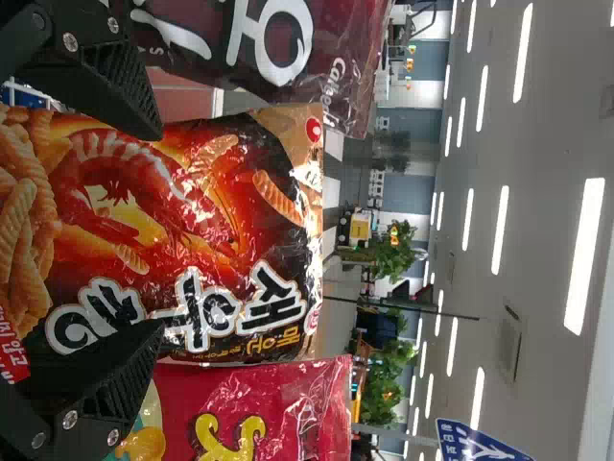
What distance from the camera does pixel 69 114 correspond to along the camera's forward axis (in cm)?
18.4

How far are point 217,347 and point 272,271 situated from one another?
0.052m

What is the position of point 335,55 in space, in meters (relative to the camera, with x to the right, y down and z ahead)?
(0.014, -0.104, 0.226)

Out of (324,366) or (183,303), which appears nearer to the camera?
(183,303)

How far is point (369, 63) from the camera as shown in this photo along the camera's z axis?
241mm

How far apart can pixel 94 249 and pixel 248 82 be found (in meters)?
0.120

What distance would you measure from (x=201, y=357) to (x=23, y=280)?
0.311 feet

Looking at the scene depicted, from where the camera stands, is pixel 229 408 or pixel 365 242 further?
pixel 365 242

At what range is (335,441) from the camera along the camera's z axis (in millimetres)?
246

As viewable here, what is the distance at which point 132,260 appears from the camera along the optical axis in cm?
18.7

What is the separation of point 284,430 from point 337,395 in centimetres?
4.0

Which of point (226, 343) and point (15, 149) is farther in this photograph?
point (226, 343)

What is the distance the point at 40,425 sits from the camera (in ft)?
0.277

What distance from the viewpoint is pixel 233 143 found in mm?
200

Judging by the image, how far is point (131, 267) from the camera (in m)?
0.187

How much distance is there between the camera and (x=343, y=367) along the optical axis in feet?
0.819

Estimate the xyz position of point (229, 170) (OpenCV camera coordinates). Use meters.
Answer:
(-0.043, -0.030, 0.198)
